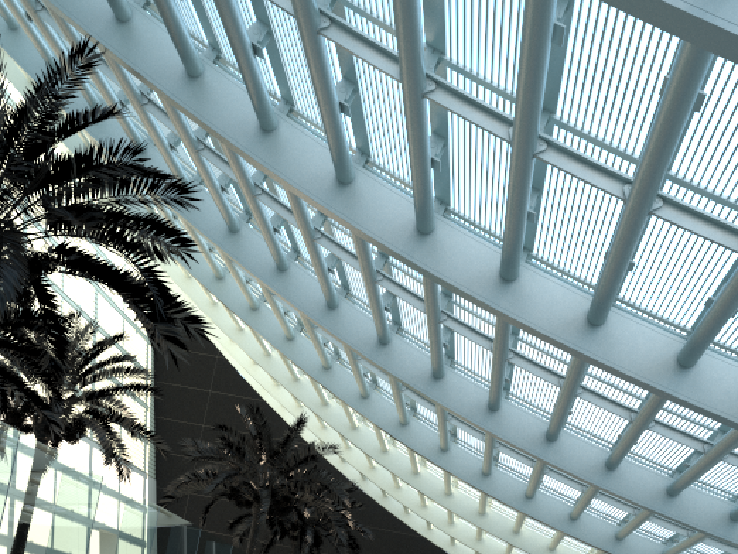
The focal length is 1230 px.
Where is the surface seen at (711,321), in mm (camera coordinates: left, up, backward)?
(-2887, -376, -10608)

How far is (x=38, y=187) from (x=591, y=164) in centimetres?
628

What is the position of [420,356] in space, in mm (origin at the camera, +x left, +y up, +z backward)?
(-762, -1168, -18510)

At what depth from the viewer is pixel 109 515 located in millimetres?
15452

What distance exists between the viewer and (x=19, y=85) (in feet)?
89.2

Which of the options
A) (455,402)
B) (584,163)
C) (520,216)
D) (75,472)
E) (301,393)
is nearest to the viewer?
(584,163)

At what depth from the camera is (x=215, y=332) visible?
3802 centimetres

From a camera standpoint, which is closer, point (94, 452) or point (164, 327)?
point (164, 327)

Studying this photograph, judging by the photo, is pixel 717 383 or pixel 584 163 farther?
pixel 717 383

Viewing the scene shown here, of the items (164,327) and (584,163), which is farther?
(164,327)

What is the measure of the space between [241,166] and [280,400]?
73.3 feet

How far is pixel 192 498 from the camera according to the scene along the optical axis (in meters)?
43.2

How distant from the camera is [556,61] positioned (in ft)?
29.5

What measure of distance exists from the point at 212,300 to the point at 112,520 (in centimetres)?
1616

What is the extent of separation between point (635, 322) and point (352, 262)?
4.71 m

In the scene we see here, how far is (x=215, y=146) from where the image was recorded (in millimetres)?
17254

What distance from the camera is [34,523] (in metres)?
13.0

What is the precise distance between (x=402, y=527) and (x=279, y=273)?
2487 cm

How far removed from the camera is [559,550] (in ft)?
96.1

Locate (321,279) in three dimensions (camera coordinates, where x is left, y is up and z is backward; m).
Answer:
(0.66, -0.05, -17.52)

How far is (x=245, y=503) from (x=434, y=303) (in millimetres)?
17395

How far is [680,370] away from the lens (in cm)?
1201

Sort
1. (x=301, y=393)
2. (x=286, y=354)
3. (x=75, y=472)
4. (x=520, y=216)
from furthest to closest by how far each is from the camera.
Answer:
(x=301, y=393) → (x=286, y=354) → (x=75, y=472) → (x=520, y=216)
